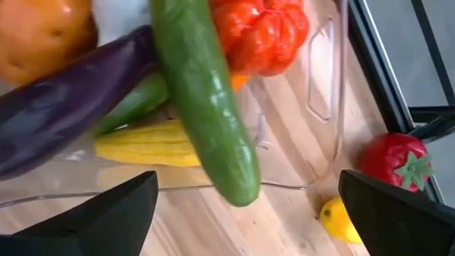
Suppose the image is rotated 180 degrees. Which of the green cucumber or the orange pumpkin would end up nearer the top edge? Answer in JSON.
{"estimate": "the green cucumber"}

Pulled directly away from the camera, would the green cucumber lead the way ahead of the tomato seen at (397,160)? Answer in JSON.
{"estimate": "no"}

Does the tomato seen at (397,160) fall short of being as close to the camera as the orange pumpkin? Answer in JSON.
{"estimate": "yes"}

A hand reaching in from which edge of the photo is more likely to knock the eggplant, left or right? Answer in JSON.
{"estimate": "left"}

Which side of the image centre is crowded by the orange pumpkin, right or left? Answer in JSON.
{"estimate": "left"}

From the camera's view, would pushing the orange pumpkin on its right side make it slide toward the tomato seen at (397,160)? Answer in JSON.
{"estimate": "no"}

